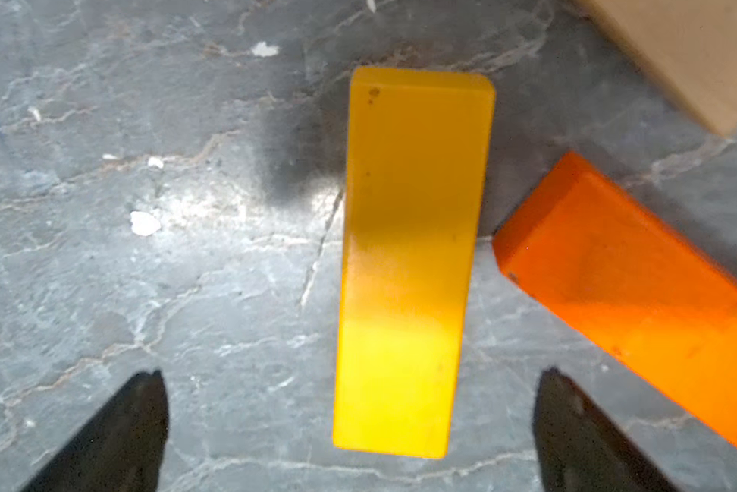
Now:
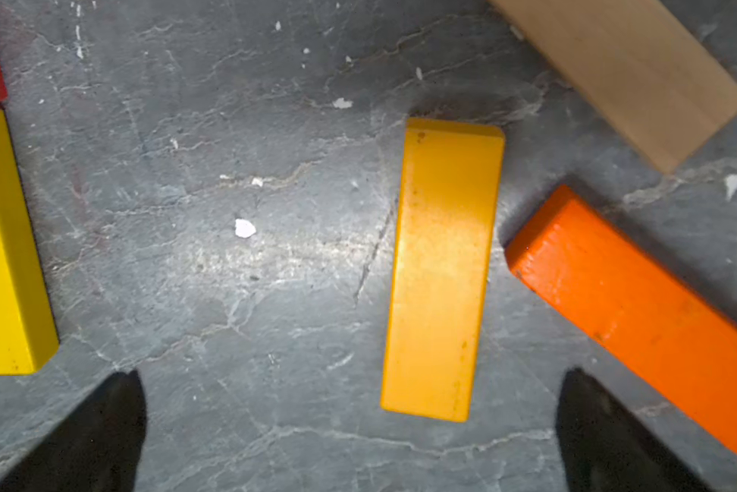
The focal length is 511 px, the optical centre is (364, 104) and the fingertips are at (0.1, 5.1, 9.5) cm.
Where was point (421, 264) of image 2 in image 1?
[380, 262]
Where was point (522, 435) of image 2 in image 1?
[513, 456]
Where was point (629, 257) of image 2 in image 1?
[656, 241]
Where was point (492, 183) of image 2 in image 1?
[476, 152]
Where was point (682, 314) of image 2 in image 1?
[728, 317]
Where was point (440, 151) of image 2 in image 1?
[401, 112]
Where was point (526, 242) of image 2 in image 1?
[521, 228]
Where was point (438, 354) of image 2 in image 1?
[406, 372]
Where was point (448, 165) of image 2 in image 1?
[413, 131]
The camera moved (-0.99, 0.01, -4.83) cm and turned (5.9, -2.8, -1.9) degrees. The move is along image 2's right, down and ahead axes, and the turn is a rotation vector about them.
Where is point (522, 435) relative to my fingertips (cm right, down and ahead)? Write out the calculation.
Same point in image 1: (513, 456)
Lens distortion: small
Without the rotation = (513, 456) rotated by (-5.9, 2.8, 1.9) degrees = (540, 552)
Disparity in y = 552 − 435 = 117 px
Pixels from centre = 552 − 104 = 448 px
Depth = (focal length × move down − pixels from centre × move ahead) ÷ disparity = (511 × 0.01 − 448 × (-4.83)) ÷ 117 = (5.11 − (-2163.84)) ÷ 117 = 2168.95 ÷ 117 = 18.5 cm
Right of the camera ≈ 5.7 cm
Down from the camera ≈ 11.2 cm
From the fingertips = (right, down, depth) − fingertips = (5.7, 11.2, 18.5) − (0.1, 5.1, 9.5) = (5.6, 6.1, 9.0) cm
If I closed now, would that point be between the fingertips? no
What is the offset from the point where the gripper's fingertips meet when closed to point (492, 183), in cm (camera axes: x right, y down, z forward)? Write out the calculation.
Same point in image 1: (476, 152)
Lens distortion: small, but non-square pixels can throw off triangulation
Estimated depth ≈ 15.2 cm
Right of the camera ≈ 3.8 cm
Down from the camera ≈ 2.2 cm
From the fingertips = (right, down, depth) − fingertips = (3.8, 2.2, 15.2) − (0.1, 5.1, 9.5) = (3.7, -2.9, 5.7) cm
If I closed now, would that point be between the fingertips? no
